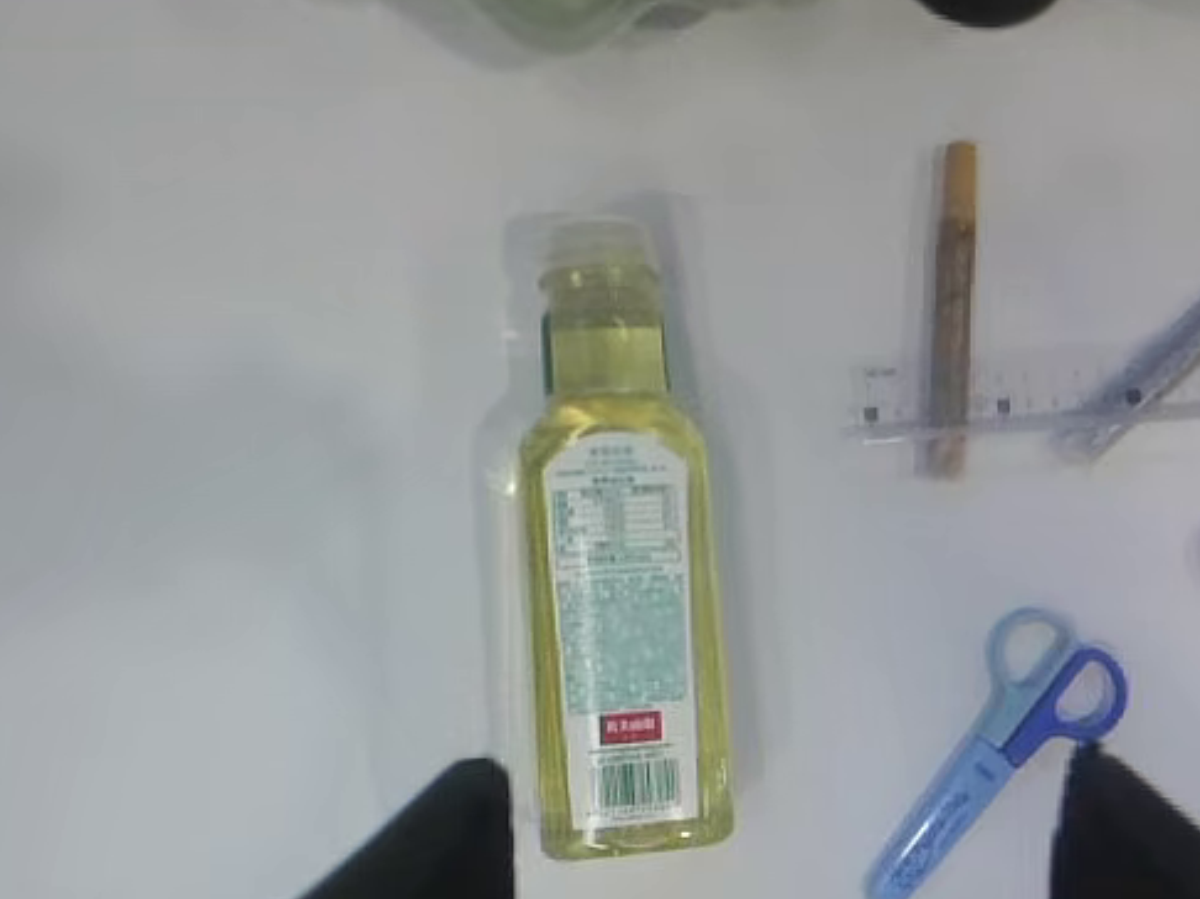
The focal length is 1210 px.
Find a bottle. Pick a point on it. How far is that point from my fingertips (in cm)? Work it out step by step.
Where the fingertips would meet: pixel (787, 839), depth ≈ 12.0 cm
Bottle: pixel (618, 608), depth ≈ 36.2 cm
Ahead = object depth - fingertip depth = 36.2 - 12.0 = 24.2 cm
Right of the fingertips ≈ -4.6 cm
Down from the fingertips ≈ -0.5 cm
Total distance = √(ahead² + right² + down²) = √(24.2² + (-4.6)² + (-0.5)²) = 24.6 cm
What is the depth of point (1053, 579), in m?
0.448
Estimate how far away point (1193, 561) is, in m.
0.457
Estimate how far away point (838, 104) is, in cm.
46.3
